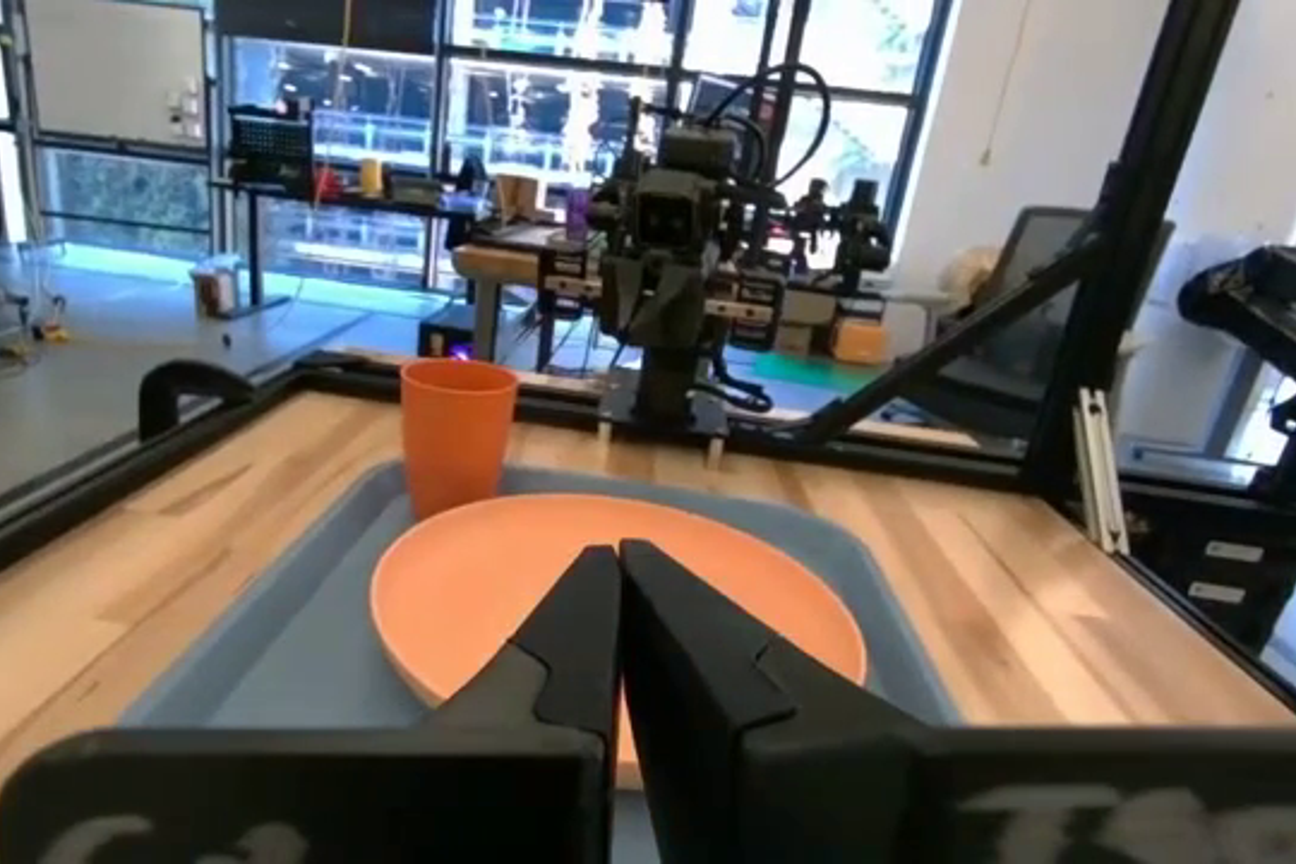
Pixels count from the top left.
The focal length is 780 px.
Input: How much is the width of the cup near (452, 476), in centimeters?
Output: about 6.6 cm
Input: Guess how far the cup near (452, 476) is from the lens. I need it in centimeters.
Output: about 49.6 cm
